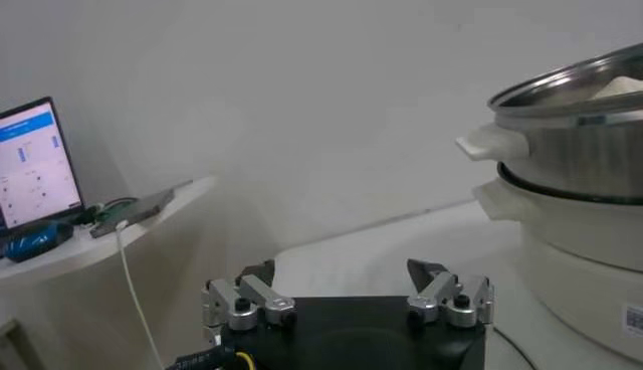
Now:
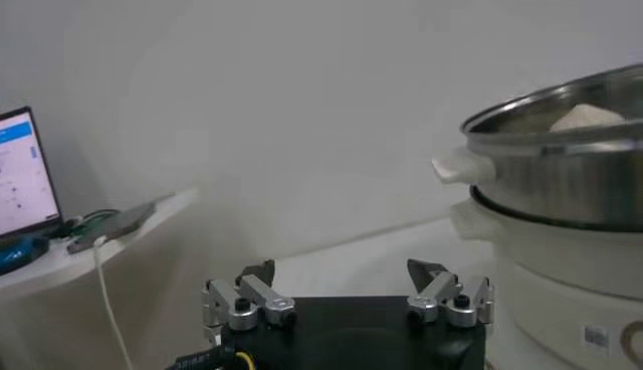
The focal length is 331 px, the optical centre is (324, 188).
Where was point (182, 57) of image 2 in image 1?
[196, 43]
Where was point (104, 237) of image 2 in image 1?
[126, 222]
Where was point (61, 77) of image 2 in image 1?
[79, 67]
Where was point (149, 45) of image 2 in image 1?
[163, 32]
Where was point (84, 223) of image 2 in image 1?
[106, 210]
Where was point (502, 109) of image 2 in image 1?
[533, 84]
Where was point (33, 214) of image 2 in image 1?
[57, 202]
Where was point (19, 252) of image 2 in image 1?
[45, 237]
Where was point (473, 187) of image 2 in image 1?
[501, 166]
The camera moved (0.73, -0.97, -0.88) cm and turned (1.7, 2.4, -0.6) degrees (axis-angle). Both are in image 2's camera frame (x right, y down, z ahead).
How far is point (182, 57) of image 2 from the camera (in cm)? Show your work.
Same point in image 1: (196, 43)
Lens distortion: small
Without the rotation = (196, 43) rotated by (-1.7, -2.4, 0.6) degrees = (183, 51)
Disparity in y = 51 − 57 = -6 px, too small to triangulate
Estimated depth ≈ 64.8 cm
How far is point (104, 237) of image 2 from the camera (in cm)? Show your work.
Same point in image 1: (126, 222)
Lens distortion: small
Without the rotation = (126, 222) rotated by (-1.7, -2.4, 0.6) degrees = (106, 231)
Disparity in y = 231 − 237 = -6 px, too small to triangulate
Estimated depth ≈ 39.0 cm
